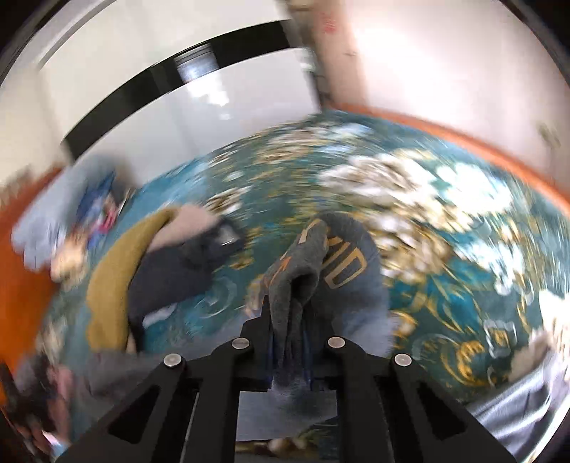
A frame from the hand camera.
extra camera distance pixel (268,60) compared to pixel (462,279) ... 80.7cm.
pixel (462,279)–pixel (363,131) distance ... 66.4cm.
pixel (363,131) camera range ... 68.9cm.
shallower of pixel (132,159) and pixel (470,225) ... Pixel (470,225).
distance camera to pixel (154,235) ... 36.8cm.
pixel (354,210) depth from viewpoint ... 38.1cm.
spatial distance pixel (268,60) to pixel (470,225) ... 143.2cm.
